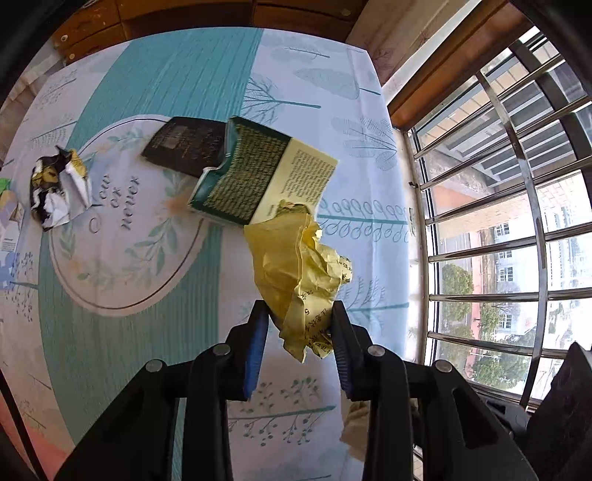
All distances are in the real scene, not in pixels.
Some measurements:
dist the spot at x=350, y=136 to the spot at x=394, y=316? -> 194 mm.
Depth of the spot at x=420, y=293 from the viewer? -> 613 mm.
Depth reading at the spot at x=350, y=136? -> 219 mm.
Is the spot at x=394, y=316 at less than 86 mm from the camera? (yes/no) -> No.
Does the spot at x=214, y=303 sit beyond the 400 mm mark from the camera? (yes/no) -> No.
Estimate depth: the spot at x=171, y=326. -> 160 mm.
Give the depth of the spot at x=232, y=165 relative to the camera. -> 157 mm.
